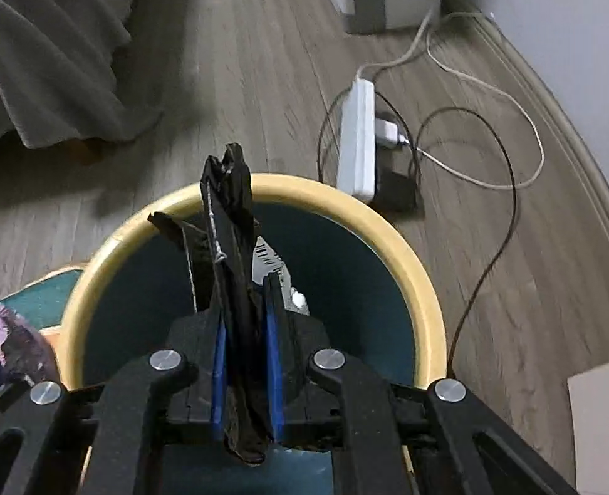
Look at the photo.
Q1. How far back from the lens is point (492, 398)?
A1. 42.4 centimetres

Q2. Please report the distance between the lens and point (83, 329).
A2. 24.2 centimetres

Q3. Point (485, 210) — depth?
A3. 53.8 centimetres

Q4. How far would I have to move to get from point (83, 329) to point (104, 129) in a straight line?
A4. 50.9 centimetres

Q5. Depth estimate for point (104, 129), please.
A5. 61.5 centimetres

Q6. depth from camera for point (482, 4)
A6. 61.7 centimetres

